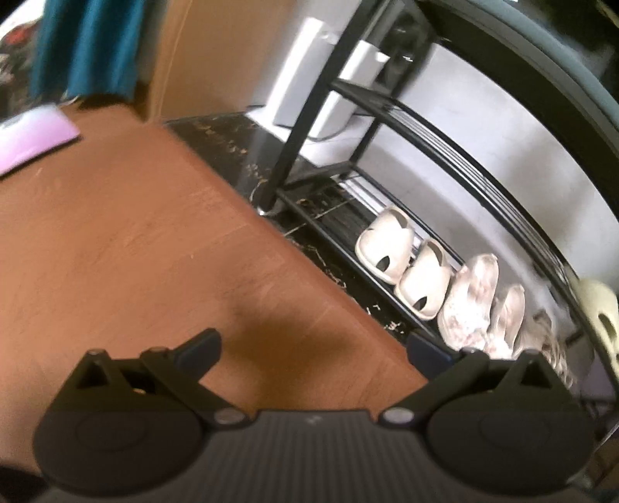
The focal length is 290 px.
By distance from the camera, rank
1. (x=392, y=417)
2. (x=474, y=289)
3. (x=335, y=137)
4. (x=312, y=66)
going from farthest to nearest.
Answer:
(x=335, y=137) > (x=312, y=66) > (x=474, y=289) > (x=392, y=417)

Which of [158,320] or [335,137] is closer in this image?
[158,320]

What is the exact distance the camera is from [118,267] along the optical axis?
12.51 inches

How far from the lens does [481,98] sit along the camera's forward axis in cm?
123.8

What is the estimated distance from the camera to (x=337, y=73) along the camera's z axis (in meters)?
0.33

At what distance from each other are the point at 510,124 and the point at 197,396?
1.83 m

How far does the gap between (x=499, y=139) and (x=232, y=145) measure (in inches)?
59.08

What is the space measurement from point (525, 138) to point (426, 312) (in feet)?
4.92

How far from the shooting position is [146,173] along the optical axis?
44.0 cm

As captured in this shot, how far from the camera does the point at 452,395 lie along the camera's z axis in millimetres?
66

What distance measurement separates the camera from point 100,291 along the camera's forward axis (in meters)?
0.29

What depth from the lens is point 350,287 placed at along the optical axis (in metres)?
0.48

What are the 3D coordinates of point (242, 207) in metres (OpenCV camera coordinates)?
(-0.124, -0.098, 0.491)

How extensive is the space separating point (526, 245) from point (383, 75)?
124.2 centimetres

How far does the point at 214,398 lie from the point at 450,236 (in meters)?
0.94

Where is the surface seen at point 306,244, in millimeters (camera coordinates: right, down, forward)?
(-10, -33, 507)

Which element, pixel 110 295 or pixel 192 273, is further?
pixel 192 273

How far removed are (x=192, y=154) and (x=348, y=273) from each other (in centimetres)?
39.7

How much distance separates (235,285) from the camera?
38.6cm

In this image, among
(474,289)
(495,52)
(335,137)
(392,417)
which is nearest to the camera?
(392,417)

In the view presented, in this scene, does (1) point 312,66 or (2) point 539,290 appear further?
(2) point 539,290

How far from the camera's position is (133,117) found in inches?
20.91

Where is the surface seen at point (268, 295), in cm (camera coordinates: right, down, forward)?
(-6.2, 4.6, 40.1)
